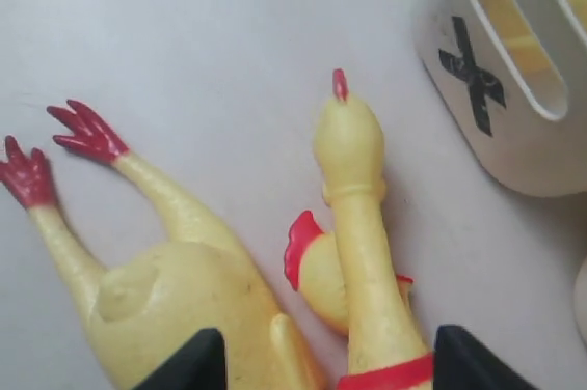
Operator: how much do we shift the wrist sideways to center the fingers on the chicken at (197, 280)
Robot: Left: 5.7 cm.
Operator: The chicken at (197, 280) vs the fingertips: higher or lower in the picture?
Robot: Higher.
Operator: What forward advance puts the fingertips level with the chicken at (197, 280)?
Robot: Roughly 10.3 cm.
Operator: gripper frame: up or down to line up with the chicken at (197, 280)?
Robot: Down.
